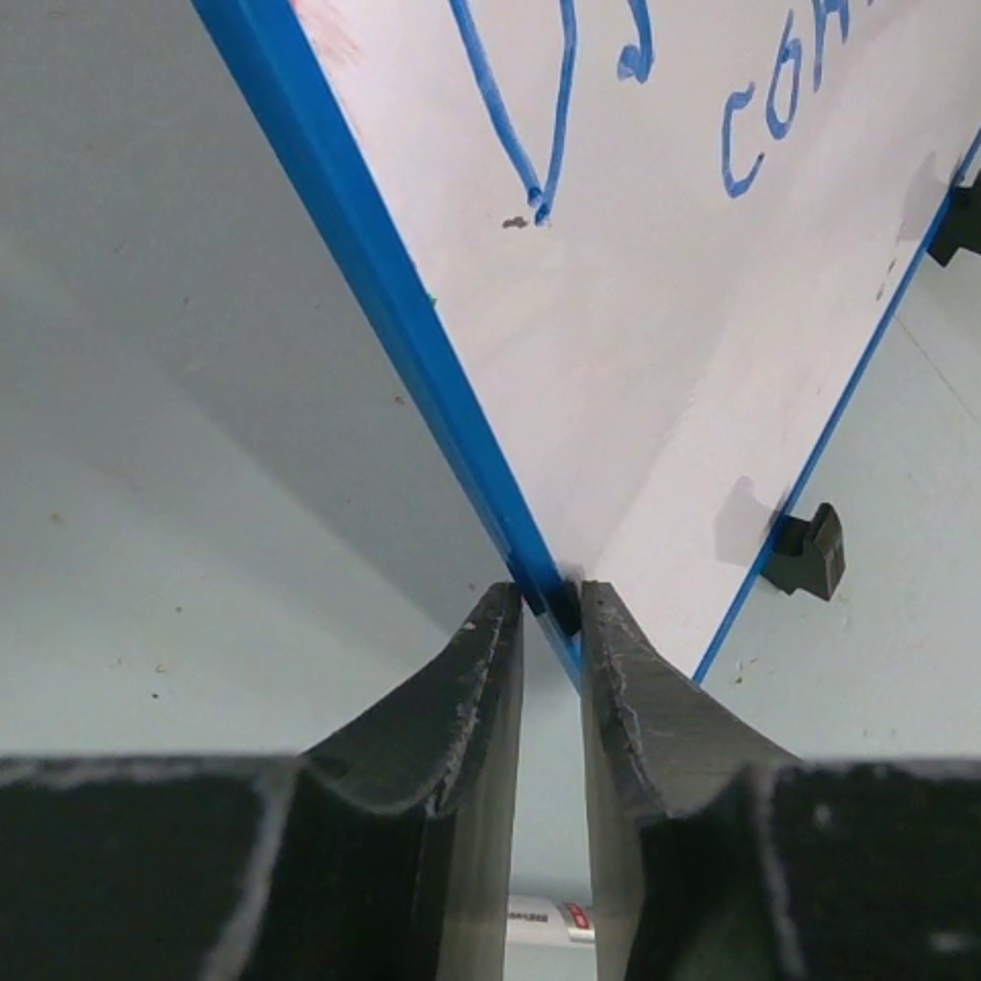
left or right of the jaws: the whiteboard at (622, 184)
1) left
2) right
2
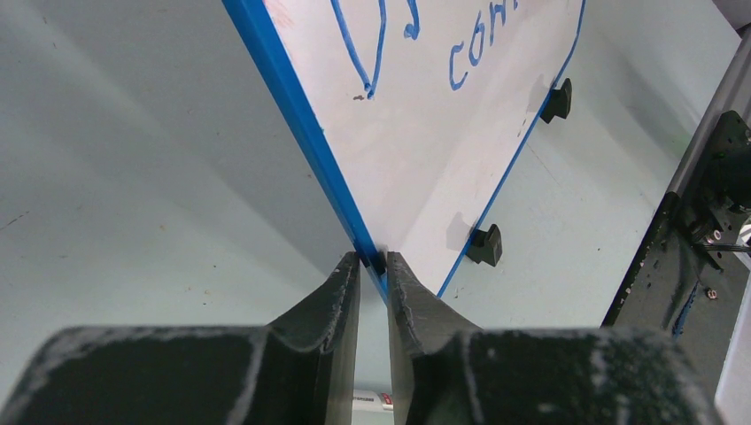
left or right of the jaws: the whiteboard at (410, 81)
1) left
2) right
2
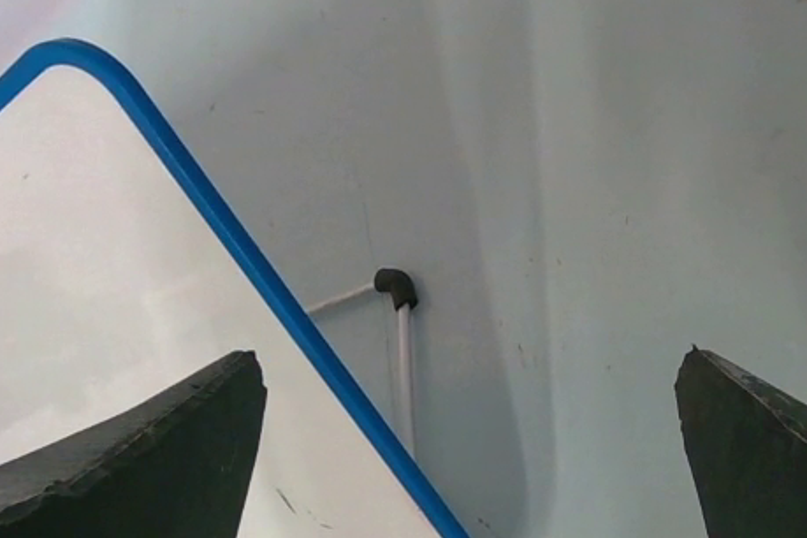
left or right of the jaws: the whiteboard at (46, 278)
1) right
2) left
2
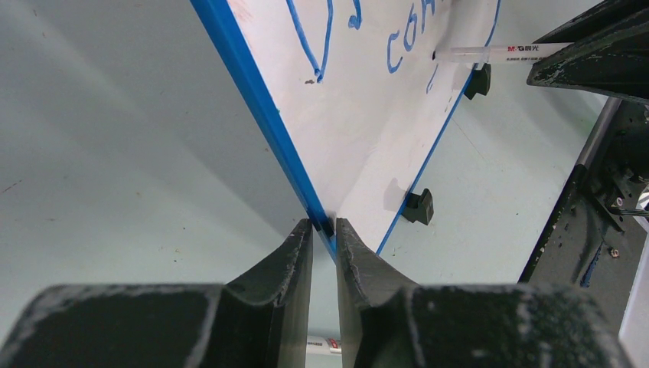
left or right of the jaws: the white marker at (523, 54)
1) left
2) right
2
